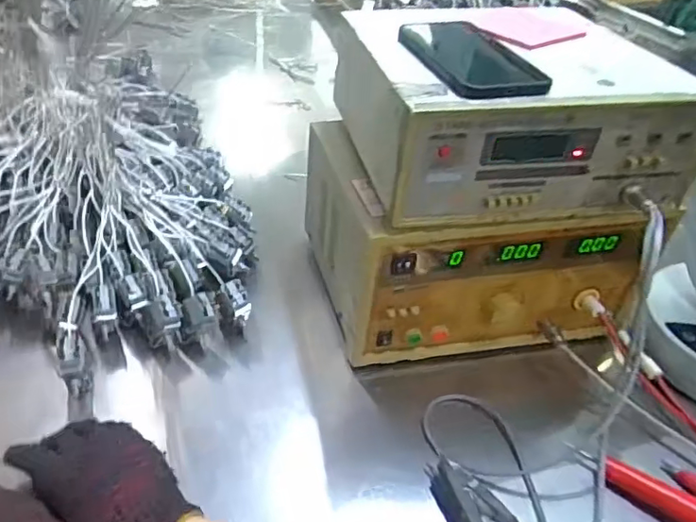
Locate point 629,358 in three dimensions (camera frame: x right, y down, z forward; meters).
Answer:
(0.286, 0.101, 0.634)

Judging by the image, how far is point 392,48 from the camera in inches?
22.53

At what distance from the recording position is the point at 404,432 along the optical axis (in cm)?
57.0

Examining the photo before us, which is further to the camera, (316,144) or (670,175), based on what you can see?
(316,144)

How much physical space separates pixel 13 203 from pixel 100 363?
0.27 meters

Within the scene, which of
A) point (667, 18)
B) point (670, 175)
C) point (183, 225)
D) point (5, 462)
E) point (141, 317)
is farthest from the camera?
point (667, 18)

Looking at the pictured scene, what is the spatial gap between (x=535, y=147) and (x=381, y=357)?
0.876 feet

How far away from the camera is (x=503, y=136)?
475 mm

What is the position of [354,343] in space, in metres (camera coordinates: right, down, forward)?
(0.005, 0.088, 0.616)

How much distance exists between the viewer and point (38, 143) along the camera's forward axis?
77.3 cm

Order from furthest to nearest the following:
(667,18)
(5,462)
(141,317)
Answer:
(667,18), (141,317), (5,462)

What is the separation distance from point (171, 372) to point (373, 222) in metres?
0.27

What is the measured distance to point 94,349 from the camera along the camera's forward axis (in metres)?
0.60

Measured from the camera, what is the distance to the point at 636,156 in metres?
0.53

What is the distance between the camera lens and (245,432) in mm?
548

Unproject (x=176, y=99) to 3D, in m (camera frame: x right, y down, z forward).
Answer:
(-0.309, -0.290, 0.998)

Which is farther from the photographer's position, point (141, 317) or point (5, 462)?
point (141, 317)

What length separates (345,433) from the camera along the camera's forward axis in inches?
23.08

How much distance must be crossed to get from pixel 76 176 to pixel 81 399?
1.098 ft

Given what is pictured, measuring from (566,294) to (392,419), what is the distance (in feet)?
0.75

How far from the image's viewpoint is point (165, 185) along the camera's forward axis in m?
0.77

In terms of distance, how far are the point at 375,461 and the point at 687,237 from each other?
1.358 ft

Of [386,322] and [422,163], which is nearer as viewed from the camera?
[422,163]
